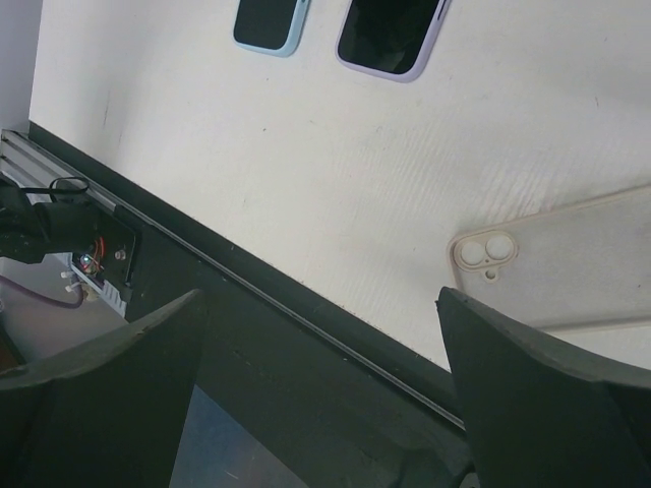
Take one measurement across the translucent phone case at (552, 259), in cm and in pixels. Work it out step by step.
Physical size ~ 7.4 cm
Edges: (549, 213), (558, 331)
Size in the image = sqrt((558 - 549)**2 + (331 - 213)**2) = 118 px
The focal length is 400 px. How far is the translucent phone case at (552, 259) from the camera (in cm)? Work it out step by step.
Depth = focal length * physical size / size in the image = 400 * 7.4 / 118 = 25.1 cm
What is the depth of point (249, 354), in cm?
38.6
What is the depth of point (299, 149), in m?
0.34
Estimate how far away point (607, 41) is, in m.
0.23
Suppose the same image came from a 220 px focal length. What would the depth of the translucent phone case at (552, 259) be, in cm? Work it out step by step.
Depth = focal length * physical size / size in the image = 220 * 7.4 / 118 = 13.8 cm
